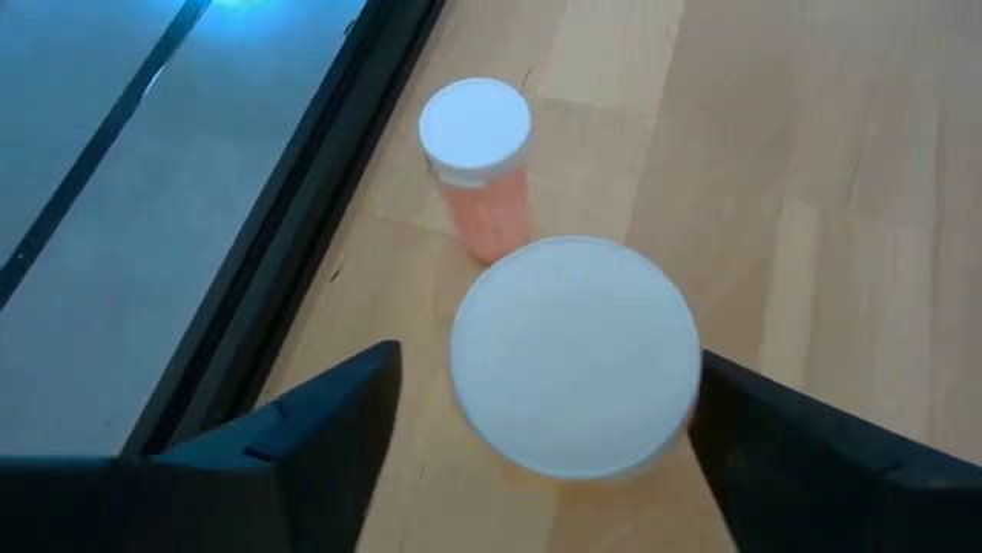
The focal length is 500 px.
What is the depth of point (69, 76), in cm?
97.0
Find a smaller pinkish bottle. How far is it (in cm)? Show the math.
Position in the image: (476, 120)
Edge pixels: (433, 171), (527, 171)
Apparent size = 527 - 433 = 94 px
Physical size ≈ 2.3 cm
Distance from the camera = focal length * physical size / apparent size = 500 * 2.3 / 94 = 12.2 cm
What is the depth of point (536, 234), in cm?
17.0
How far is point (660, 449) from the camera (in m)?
0.083
